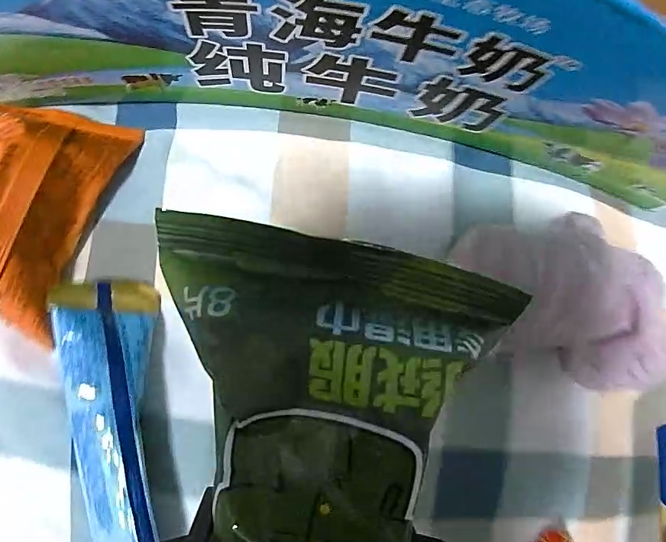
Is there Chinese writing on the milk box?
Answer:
Yes, there is
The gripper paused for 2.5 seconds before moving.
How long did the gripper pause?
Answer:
The gripper paused for 2.5 seconds.
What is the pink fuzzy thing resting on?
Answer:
A checkered cloth
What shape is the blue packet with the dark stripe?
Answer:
Long and narrow, like a stick
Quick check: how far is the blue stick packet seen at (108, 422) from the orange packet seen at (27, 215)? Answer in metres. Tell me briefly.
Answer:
roughly 0.084 meters
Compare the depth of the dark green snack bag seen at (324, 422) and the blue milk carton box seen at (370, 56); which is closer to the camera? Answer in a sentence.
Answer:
The dark green snack bag is closer.
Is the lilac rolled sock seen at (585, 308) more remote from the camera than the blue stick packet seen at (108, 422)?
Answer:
Yes.
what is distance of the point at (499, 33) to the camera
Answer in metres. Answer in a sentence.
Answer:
That's 0.109 meters.
